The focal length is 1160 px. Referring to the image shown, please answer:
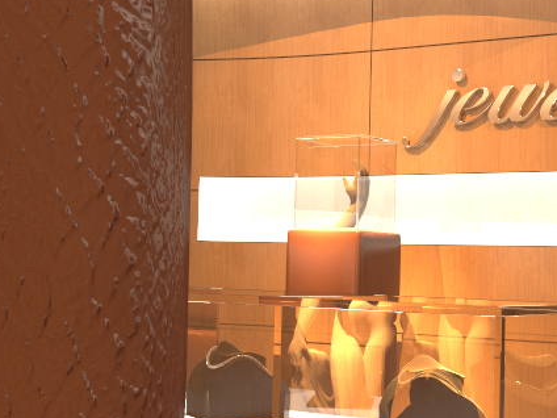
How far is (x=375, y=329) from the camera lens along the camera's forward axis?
2.84 metres

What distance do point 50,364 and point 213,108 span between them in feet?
23.5

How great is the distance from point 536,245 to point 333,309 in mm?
3607

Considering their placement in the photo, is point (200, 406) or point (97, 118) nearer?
point (97, 118)

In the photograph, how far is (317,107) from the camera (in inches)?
280

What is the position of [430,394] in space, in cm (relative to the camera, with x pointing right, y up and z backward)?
(36, -44, -275)

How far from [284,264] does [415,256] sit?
34.8 inches

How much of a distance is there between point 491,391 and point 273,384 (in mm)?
608

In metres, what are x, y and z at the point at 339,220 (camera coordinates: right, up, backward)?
(0.32, -0.06, -6.10)

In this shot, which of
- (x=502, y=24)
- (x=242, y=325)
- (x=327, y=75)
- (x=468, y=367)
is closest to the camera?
(x=468, y=367)

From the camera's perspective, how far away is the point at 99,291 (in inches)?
10.5

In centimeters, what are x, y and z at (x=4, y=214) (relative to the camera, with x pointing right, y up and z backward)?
(-6, 0, -26)

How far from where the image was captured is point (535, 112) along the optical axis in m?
6.34

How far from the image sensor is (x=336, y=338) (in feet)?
9.52

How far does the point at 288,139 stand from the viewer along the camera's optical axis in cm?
719

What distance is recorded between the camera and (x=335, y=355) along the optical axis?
2902mm

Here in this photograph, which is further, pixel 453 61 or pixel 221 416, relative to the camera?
pixel 453 61

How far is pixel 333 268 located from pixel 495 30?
167cm

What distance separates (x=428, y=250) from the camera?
6655 millimetres

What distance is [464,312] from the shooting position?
2711mm

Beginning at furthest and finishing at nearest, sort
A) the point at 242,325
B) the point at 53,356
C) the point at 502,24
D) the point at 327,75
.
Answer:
the point at 327,75
the point at 502,24
the point at 242,325
the point at 53,356

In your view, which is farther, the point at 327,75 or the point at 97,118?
the point at 327,75

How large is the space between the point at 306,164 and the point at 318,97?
3.25 ft
